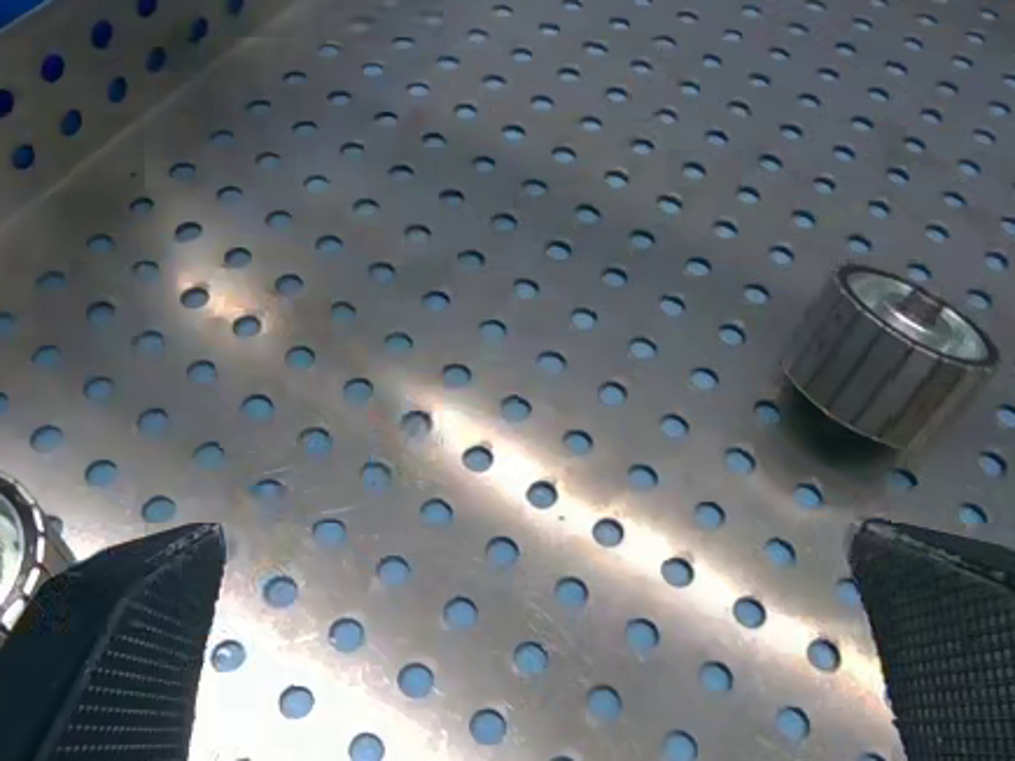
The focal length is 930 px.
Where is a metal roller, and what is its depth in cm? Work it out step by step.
Location: (880, 353)
Edge pixels: (812, 304), (953, 407)
Size in the image = √((953 - 812)² + (407 - 304)²) = 175 px
True size ≈ 3.7 cm
Depth = focal length × true size / size in the image = 930 × 3.7 / 175 = 19.7 cm
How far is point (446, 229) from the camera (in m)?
0.25
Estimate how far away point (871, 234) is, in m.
0.26
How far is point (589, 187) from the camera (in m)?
0.26
